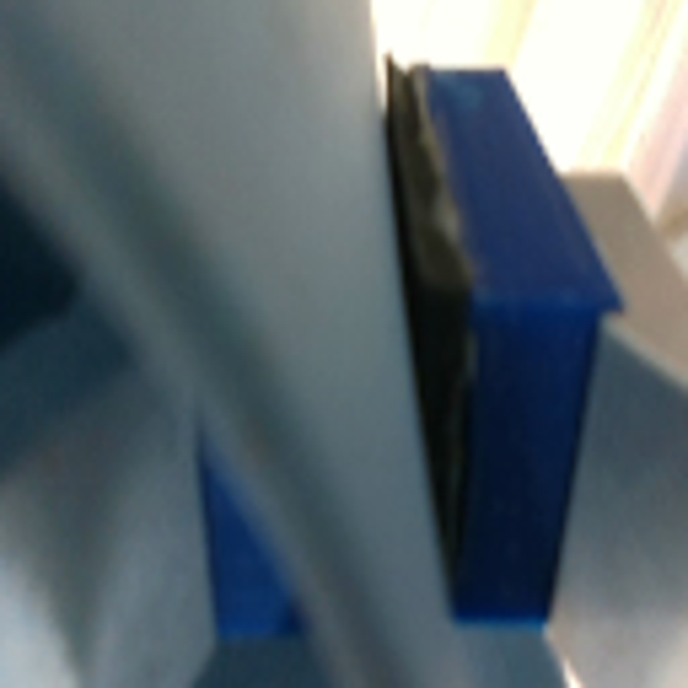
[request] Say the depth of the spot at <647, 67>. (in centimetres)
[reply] 46.8 centimetres
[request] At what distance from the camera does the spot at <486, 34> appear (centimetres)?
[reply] 44.9 centimetres
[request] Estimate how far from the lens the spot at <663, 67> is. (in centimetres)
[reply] 47.0 centimetres
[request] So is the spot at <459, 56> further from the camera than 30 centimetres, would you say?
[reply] Yes
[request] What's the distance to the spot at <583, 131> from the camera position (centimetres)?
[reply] 47.7 centimetres
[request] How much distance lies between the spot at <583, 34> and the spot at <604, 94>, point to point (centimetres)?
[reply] 3.6 centimetres
